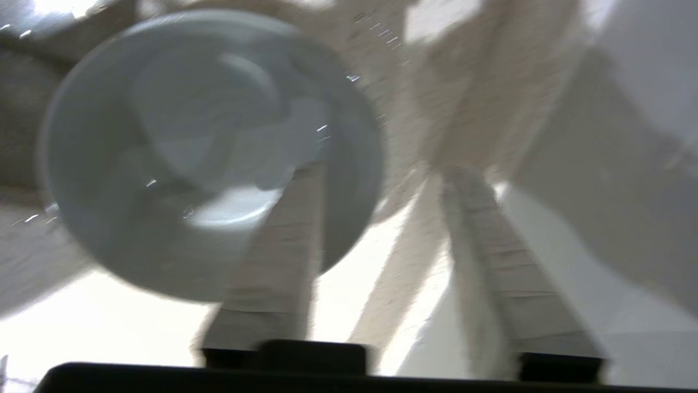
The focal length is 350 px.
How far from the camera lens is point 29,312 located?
0.188m

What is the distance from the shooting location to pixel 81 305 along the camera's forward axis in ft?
0.642

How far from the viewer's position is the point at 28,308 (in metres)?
0.186

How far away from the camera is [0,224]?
16.1cm
